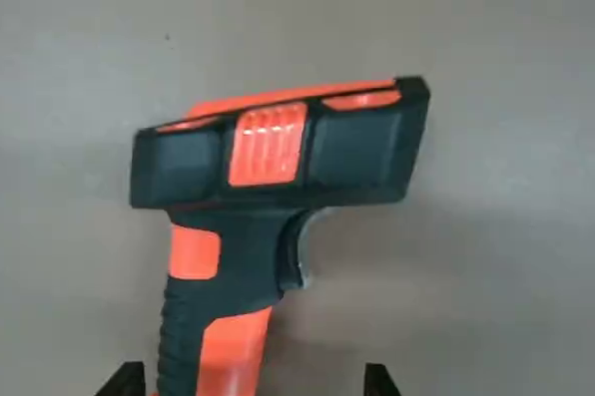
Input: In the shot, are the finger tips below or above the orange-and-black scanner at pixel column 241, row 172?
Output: below
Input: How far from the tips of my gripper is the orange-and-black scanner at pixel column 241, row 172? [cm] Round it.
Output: 8
